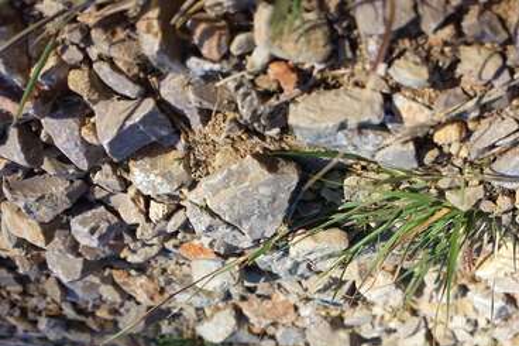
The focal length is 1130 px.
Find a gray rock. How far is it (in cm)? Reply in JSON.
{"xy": [257, 191], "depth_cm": 65.9}
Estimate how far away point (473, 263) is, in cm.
73.9
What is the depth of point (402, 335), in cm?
81.6
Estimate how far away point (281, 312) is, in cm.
80.0
